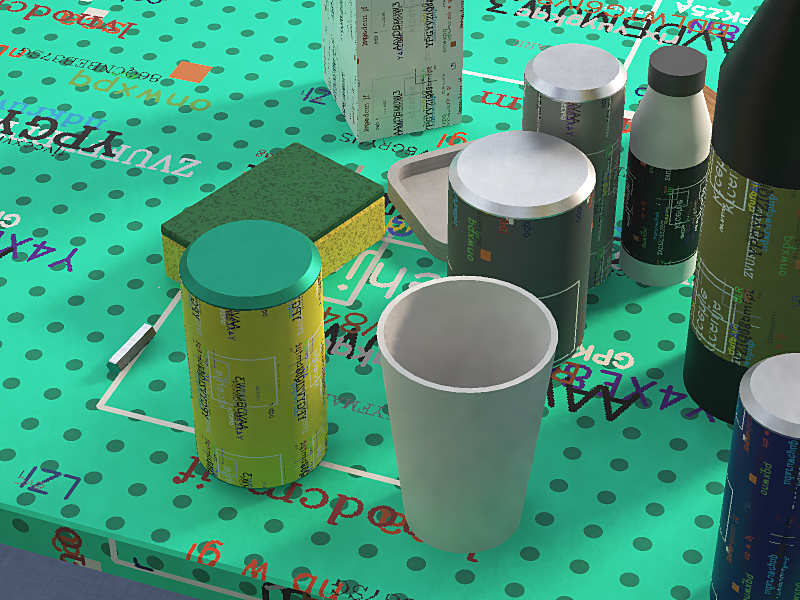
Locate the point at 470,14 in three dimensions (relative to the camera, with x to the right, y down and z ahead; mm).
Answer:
(48, -193, 1279)

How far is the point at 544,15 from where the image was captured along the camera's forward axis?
1.278 metres

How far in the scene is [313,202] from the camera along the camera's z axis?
1053 mm

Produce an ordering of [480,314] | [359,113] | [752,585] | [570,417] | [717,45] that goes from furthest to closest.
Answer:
[717,45]
[359,113]
[570,417]
[480,314]
[752,585]

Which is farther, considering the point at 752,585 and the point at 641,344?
the point at 641,344

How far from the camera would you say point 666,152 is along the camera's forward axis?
994mm

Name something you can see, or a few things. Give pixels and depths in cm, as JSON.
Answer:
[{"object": "can", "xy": [256, 352], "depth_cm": 86.8}, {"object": "cup", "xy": [465, 429], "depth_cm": 83.2}]

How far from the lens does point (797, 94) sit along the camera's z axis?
2.757 ft

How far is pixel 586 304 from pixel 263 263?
20.6cm

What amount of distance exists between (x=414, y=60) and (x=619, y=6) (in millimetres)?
214

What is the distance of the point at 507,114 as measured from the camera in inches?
46.64

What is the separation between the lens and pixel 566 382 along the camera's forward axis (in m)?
0.989

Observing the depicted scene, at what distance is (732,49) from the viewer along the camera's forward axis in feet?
2.859

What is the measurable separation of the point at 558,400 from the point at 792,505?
20.8cm

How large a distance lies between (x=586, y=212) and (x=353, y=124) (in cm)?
25.9

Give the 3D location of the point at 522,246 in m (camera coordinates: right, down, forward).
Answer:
(0.061, -0.026, 0.935)

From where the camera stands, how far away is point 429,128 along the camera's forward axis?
117.0cm

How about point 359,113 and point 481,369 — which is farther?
point 359,113
